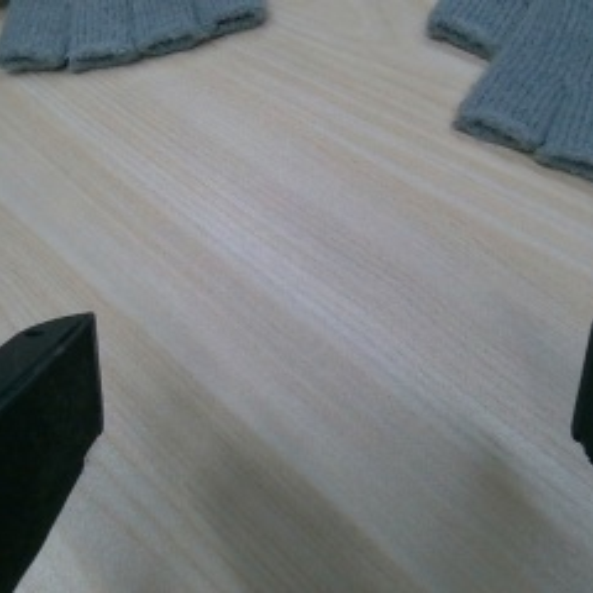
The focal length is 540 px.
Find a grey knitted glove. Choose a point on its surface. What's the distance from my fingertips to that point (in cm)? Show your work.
Where the fingertips would meet: pixel (325, 337), depth ≈ 11.2 cm
Grey knitted glove: pixel (77, 35), depth ≈ 18.1 cm
Forward = object depth - fingertip depth = 18.1 - 11.2 = 6.9 cm
Right of the fingertips ≈ -7.8 cm
Down from the fingertips ≈ -9.7 cm
Straight-line distance = √(forward² + right² + down²) = √(6.9² + (-7.8)² + (-9.7)²) = 14.2 cm
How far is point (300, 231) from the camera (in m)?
0.149
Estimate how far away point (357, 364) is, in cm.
13.0
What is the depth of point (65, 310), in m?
0.143
